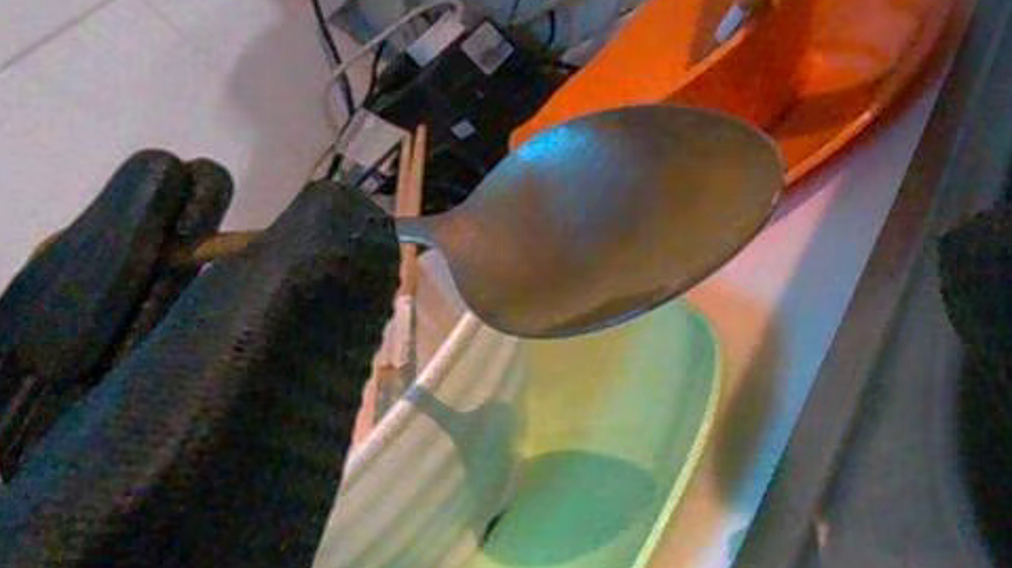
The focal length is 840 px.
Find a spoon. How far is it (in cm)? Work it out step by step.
Location: (615, 207)
Endpoints: (466, 301), (753, 127)
Span in the image = √((753 − 466)² + (301 − 127)²) = 336 px
Actual span ≈ 6.0 cm
Depth = focal length × actual span / span in the image = 840 × 6.0 / 336 = 15.0 cm
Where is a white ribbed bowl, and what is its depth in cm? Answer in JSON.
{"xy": [429, 476], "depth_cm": 21.8}
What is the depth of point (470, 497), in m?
0.238
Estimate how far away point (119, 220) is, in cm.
19.1
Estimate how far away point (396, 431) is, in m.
0.204
